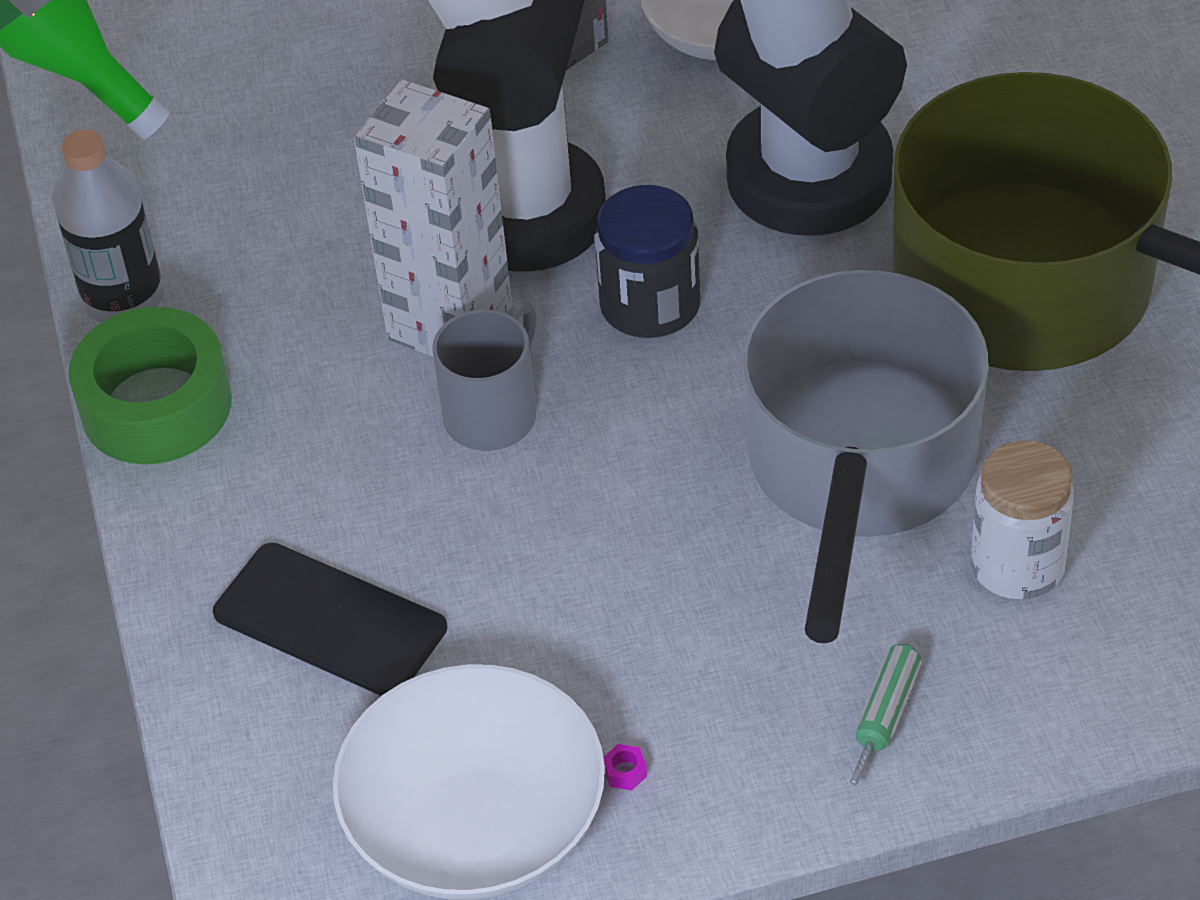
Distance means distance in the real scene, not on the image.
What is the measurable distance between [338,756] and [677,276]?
461 millimetres

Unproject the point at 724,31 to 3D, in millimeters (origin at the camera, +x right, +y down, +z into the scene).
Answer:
(93, -312, 2059)

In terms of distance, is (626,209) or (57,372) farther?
(57,372)

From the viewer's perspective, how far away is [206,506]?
6.511 ft

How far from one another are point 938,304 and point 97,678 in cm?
104.4

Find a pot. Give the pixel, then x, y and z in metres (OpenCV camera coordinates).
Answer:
(1039,205), at (0.339, -0.189, 2.128)

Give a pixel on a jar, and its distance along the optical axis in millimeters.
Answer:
(647, 261), 2000 millimeters

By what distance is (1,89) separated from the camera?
10.457 feet

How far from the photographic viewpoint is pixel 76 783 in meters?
2.565

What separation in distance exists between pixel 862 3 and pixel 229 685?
0.821m

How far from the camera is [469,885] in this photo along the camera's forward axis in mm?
1758

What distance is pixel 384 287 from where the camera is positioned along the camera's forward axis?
203.1 centimetres

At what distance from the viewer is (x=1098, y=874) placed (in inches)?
96.26

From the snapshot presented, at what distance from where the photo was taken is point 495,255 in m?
2.024

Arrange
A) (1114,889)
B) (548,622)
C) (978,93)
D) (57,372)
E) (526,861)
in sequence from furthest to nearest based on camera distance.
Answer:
(57,372), (1114,889), (978,93), (548,622), (526,861)

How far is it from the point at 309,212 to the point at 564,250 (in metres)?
0.215

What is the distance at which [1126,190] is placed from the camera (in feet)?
6.848

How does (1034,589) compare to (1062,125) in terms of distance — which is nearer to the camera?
(1034,589)

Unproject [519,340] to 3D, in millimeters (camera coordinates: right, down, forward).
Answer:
(-58, -79, 1989)
